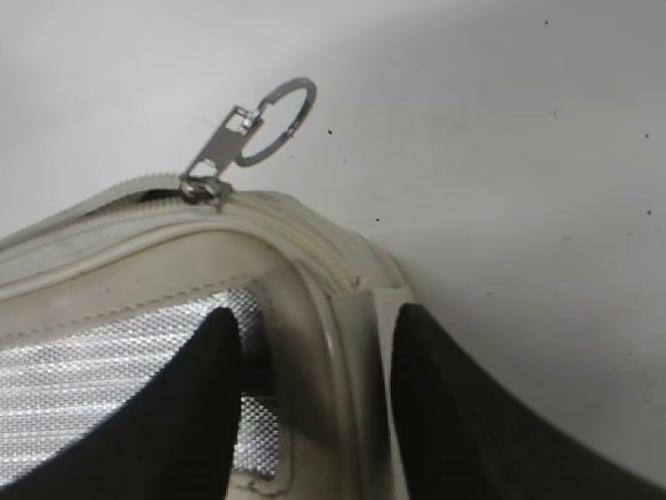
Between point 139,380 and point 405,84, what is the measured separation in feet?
0.568

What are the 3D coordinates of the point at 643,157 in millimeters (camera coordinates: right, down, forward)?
(117, -35, 216)

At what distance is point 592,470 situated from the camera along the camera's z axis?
6.7 cm

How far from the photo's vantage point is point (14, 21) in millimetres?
304

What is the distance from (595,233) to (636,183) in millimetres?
24

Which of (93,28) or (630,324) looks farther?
(93,28)

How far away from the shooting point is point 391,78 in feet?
0.802

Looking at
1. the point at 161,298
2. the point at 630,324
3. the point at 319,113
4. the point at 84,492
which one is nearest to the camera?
the point at 84,492

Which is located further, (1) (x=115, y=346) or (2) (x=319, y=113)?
(2) (x=319, y=113)

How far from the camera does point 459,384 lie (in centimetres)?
8.8

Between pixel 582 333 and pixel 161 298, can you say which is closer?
pixel 161 298

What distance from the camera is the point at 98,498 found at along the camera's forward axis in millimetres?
61

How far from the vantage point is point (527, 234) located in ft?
0.741

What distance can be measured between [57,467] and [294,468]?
0.167 feet

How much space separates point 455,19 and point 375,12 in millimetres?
35

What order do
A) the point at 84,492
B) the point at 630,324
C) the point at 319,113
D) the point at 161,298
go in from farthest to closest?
the point at 319,113 > the point at 630,324 > the point at 161,298 > the point at 84,492

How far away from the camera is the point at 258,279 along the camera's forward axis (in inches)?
4.34

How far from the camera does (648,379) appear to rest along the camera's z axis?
0.698ft

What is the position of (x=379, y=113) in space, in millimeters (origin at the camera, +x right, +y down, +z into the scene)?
(20, -59, 245)

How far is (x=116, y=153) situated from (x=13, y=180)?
0.064 meters

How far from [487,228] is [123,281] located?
15.5cm

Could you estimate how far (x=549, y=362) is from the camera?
222mm

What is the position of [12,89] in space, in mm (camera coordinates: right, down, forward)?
(-172, -86, 302)
